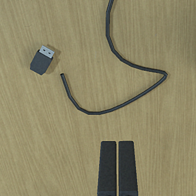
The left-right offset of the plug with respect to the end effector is 8.0 cm left.
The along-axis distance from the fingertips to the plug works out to 17.6 cm.
